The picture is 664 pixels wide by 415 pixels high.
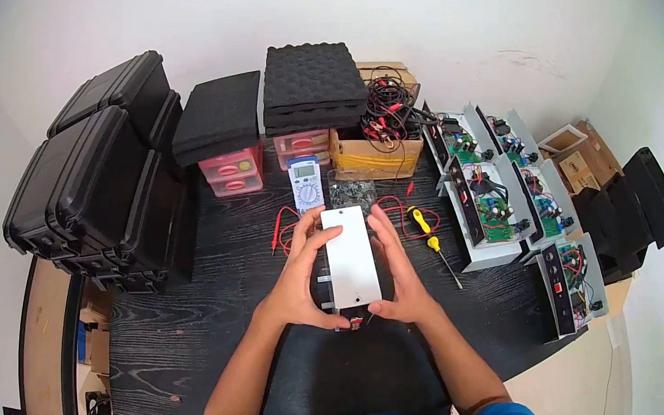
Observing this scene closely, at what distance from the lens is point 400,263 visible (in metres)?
0.366

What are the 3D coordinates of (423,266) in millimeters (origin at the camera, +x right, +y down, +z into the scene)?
(198, 126, 568)

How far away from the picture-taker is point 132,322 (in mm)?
484

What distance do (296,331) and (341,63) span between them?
571 mm

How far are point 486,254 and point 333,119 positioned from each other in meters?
0.423

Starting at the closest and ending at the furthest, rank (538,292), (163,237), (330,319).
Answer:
1. (330,319)
2. (163,237)
3. (538,292)

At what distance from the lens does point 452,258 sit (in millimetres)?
566

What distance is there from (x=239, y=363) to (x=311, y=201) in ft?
1.197

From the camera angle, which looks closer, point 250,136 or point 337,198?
point 250,136

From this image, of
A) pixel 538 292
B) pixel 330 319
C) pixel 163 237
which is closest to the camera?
pixel 330 319

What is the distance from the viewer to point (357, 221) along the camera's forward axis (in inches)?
15.29

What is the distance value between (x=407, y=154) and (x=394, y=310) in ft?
1.305

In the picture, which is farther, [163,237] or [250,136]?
[250,136]

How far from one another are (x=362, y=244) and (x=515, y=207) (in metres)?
0.422

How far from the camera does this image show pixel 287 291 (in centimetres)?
36.2

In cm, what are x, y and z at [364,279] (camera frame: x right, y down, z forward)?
(4.2, 9.1, 34.0)

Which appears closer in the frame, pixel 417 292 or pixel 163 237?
pixel 417 292

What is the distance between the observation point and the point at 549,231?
1.710 feet

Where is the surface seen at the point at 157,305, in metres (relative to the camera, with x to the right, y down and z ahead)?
(-0.397, 0.219, 0.505)

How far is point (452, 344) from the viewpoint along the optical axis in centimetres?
35.4

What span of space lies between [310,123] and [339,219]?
0.261m

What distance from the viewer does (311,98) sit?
1.576 ft

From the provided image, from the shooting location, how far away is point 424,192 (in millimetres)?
668
